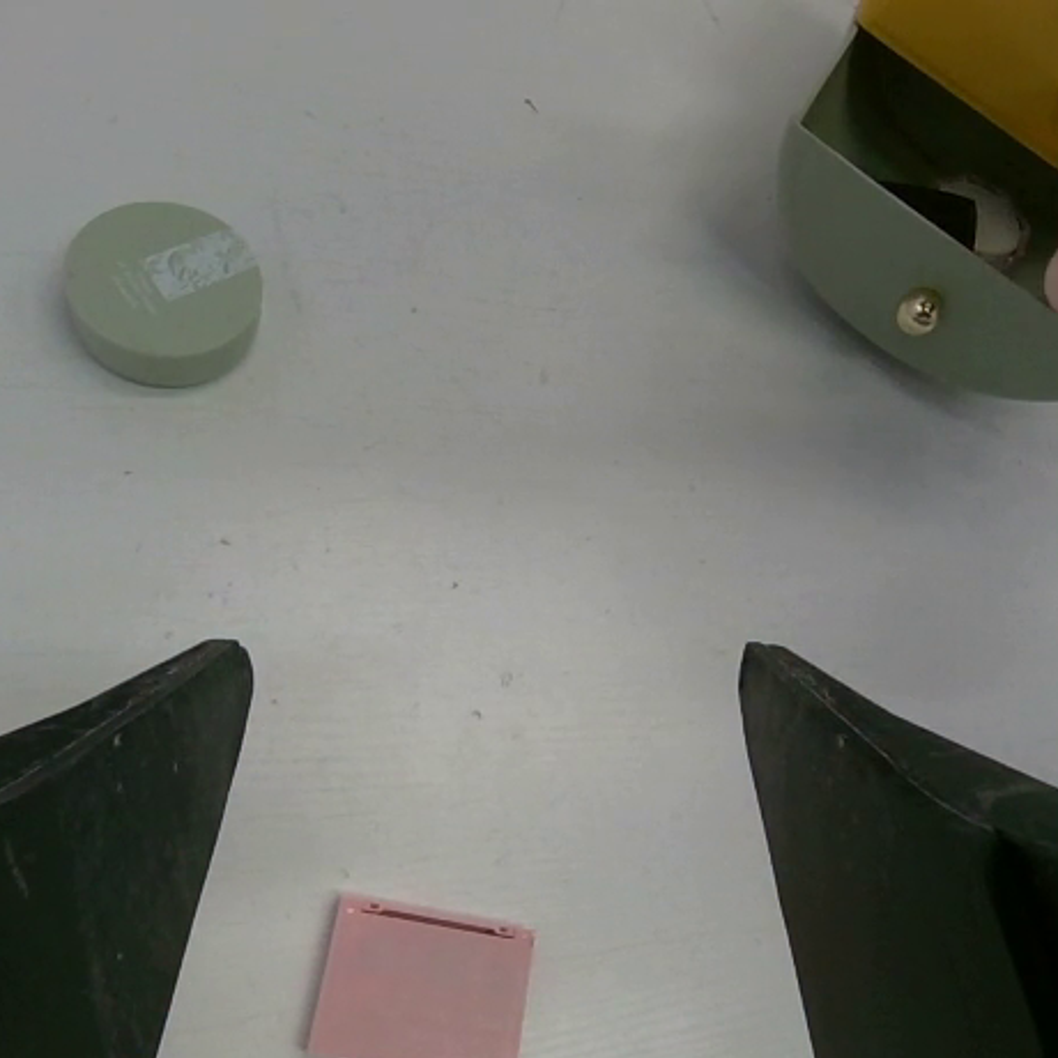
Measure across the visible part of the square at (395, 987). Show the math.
Physical size ≈ 7.4 cm
Opposite edges: (322, 974), (523, 1012)
Size in the image = sqrt((523 - 322)^2 + (1012 - 974)^2) = 205 px
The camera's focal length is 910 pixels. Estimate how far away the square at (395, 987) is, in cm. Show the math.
Depth = focal length * physical size / size in the image = 910 * 7.4 / 205 = 32.8 cm
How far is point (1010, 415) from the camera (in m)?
0.53
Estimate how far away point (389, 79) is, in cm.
47.6
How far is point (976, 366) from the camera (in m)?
0.48
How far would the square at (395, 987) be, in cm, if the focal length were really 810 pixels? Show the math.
Depth = focal length * physical size / size in the image = 810 * 7.4 / 205 = 29.2 cm
